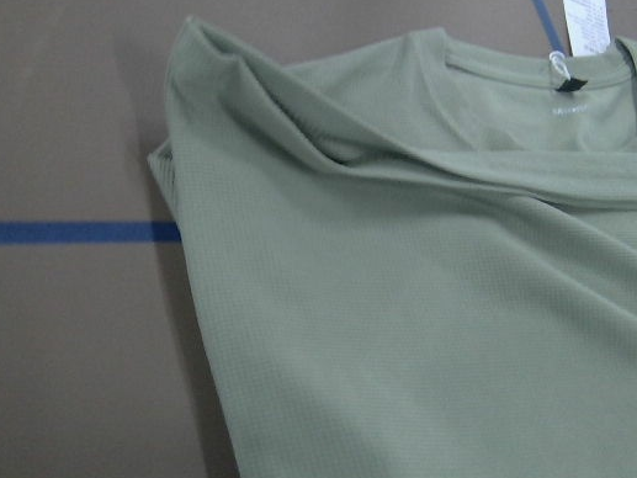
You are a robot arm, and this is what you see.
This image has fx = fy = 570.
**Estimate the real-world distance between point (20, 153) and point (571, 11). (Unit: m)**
About 0.384 meters.

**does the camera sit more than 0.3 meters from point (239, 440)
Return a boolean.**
False

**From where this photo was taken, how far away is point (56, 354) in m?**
About 0.210 meters.

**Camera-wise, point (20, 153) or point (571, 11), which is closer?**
Point (20, 153).

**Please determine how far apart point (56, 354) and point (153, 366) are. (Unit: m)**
About 0.036 meters.

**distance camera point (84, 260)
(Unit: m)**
About 0.228 meters.

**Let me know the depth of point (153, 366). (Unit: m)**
About 0.221 meters.

